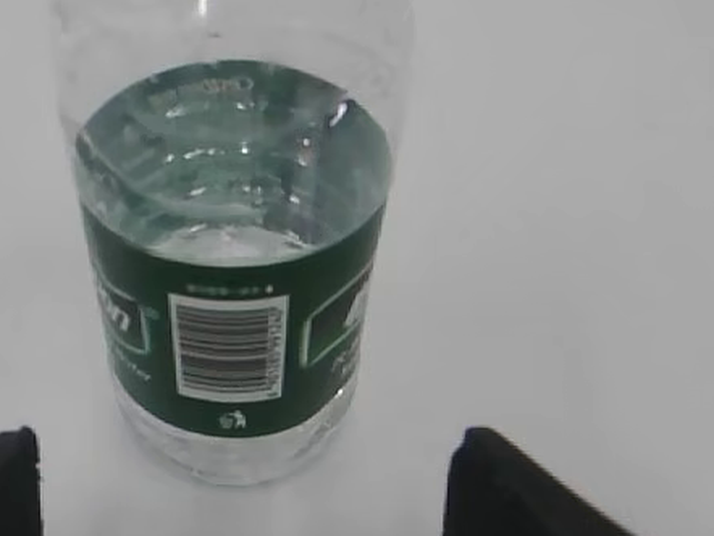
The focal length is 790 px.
the bottle horizontal offset from tool tip: Left 27 mm.
Aim at the bottle image vertical direction: Up.
the bottle offset from the gripper tips along pointing direction: 251 mm.
